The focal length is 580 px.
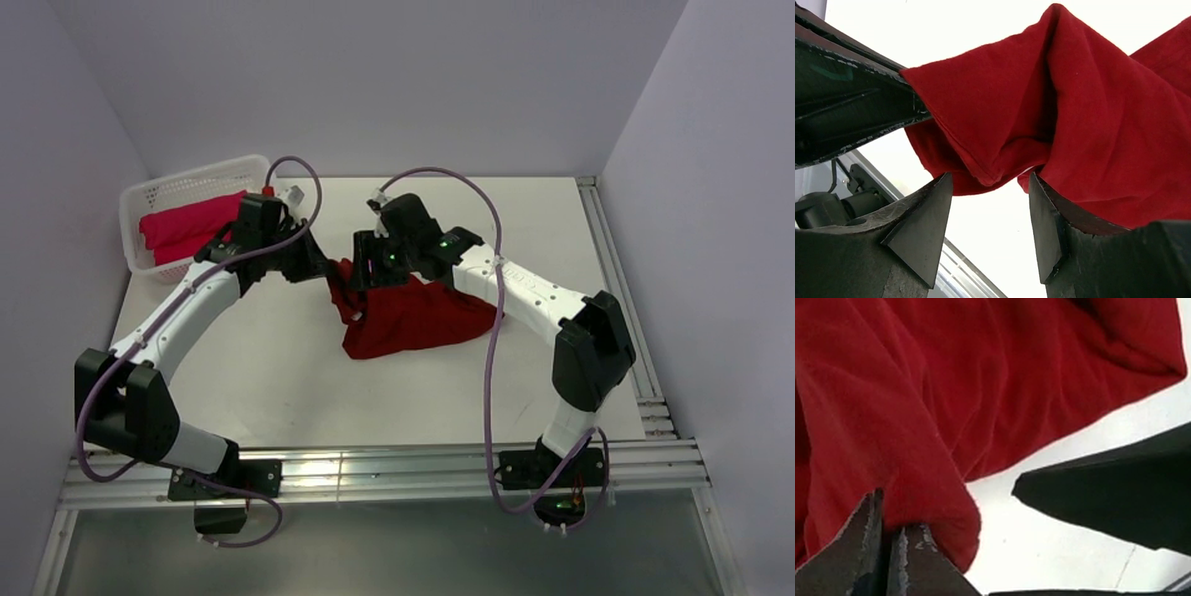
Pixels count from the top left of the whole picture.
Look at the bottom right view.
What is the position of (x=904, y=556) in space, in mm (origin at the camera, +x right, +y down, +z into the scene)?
(-16, 19, 100)

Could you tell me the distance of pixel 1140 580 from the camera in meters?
0.599

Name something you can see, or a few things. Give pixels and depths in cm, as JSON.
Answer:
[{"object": "dark crimson t-shirt", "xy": [949, 364], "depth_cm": 32.8}]

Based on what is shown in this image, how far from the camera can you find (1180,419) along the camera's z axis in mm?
585

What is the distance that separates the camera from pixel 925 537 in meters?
0.112

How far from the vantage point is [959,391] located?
33.3 centimetres

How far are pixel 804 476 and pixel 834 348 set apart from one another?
0.153 meters

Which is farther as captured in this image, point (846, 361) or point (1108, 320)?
point (1108, 320)

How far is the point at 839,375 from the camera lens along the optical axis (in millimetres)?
154

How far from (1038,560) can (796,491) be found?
243 millimetres

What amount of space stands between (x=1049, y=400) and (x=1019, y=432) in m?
0.029

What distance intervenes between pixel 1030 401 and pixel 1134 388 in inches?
3.92

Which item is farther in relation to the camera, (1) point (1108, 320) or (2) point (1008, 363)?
(1) point (1108, 320)

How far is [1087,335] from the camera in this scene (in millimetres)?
408

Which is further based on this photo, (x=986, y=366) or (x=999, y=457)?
(x=999, y=457)

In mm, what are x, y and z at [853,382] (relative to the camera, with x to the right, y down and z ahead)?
(-38, -18, 153)

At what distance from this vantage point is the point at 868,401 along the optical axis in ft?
0.489

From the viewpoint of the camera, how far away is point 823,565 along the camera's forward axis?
93mm
